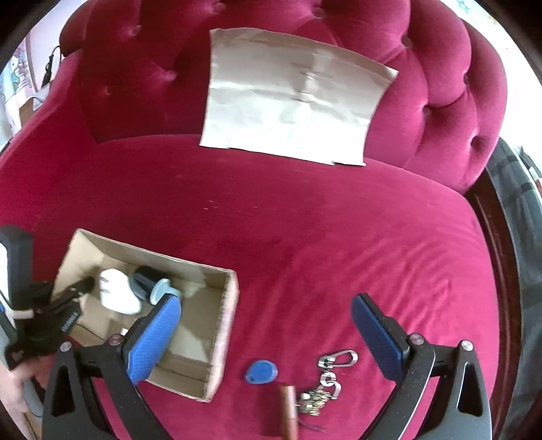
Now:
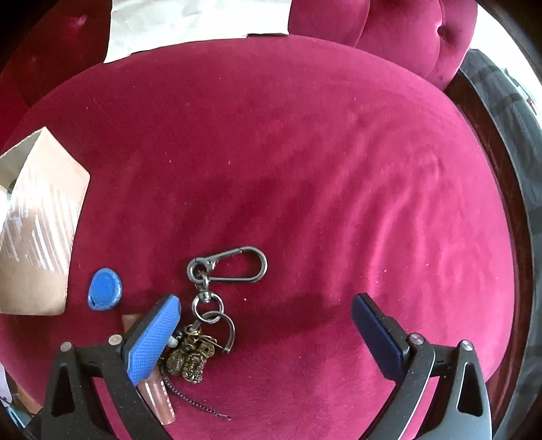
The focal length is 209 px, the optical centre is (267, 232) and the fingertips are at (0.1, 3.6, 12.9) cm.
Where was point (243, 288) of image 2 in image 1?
[345, 369]
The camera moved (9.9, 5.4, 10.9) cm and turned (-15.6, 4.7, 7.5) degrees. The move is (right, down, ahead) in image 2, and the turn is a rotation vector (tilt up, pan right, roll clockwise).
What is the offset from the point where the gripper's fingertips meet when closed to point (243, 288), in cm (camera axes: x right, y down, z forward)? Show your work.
In image 1: (345, 369)
Lens distortion: too large to triangulate
Depth ≈ 11.4 cm
Right of the camera = (x - centre x) × depth / focal length = (243 - 267) × 11.4 / 209 = -1.3 cm
Down from the camera = (y - centre y) × depth / focal length = (288 - 232) × 11.4 / 209 = 3.1 cm
Offset = (right, down, depth) - fingertips = (-1.3, 3.1, 11.4) - (0.1, 3.6, 12.9) = (-1.4, -0.5, -1.5) cm
Would closing now pinch that exact spot? yes
